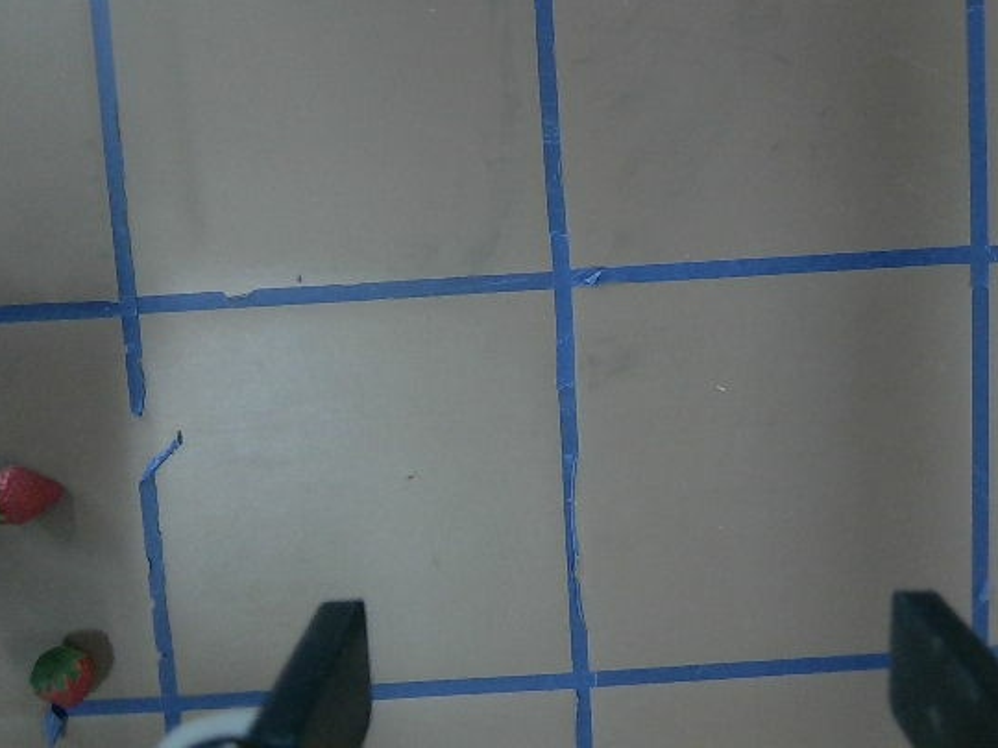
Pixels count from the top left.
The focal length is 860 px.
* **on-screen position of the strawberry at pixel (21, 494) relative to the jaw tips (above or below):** above
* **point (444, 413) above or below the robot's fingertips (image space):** above
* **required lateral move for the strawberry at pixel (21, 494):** left
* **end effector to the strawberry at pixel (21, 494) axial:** 29.9 cm
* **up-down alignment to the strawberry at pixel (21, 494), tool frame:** down 7.6 cm
